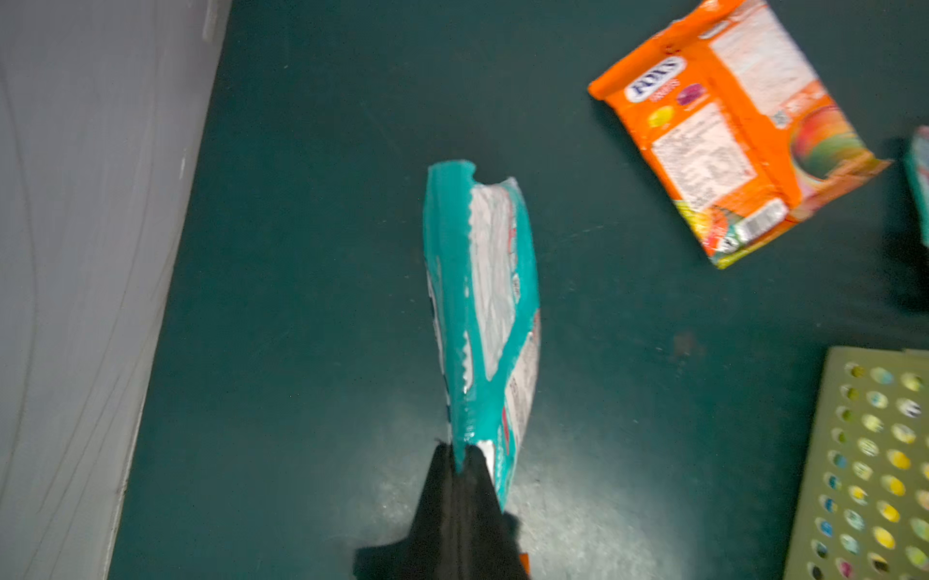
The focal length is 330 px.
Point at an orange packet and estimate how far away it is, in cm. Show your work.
Pixel: (750, 143)
Edge pixels: (667, 28), (805, 219)
Span in the image = √((805 - 667)² + (219 - 28)²) = 236 px
Real span ≈ 16.6 cm
Distance from the camera = focal length · real span / span in the image = 330 · 16.6 / 236 = 23.2 cm
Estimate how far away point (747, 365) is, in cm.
24.6
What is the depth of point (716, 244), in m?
0.239
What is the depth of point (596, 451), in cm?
24.8
